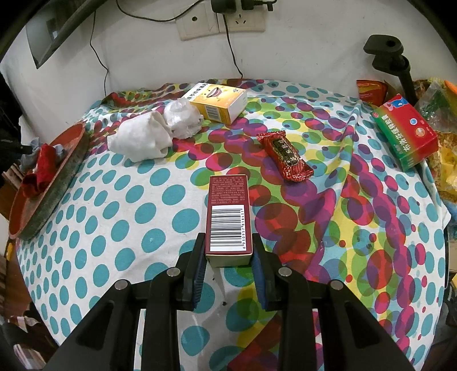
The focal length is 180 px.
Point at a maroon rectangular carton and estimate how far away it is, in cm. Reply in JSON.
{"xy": [228, 217], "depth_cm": 11.1}
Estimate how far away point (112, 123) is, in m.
0.30
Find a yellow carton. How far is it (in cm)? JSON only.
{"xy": [218, 101], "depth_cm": 20.5}
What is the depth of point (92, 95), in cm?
39.0
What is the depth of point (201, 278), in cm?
9.0
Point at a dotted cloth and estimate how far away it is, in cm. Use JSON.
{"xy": [120, 228], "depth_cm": 15.1}
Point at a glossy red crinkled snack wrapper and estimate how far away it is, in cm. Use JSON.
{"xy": [284, 157], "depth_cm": 15.1}
